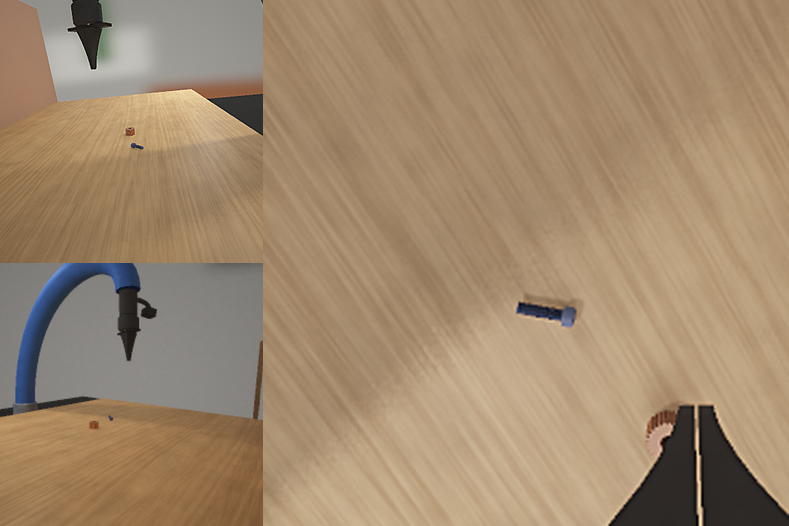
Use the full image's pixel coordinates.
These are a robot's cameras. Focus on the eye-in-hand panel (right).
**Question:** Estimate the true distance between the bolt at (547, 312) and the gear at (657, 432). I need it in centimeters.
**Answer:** 9.9

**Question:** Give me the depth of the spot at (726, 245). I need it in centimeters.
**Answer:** 30.7

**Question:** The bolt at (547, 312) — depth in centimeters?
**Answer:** 33.1

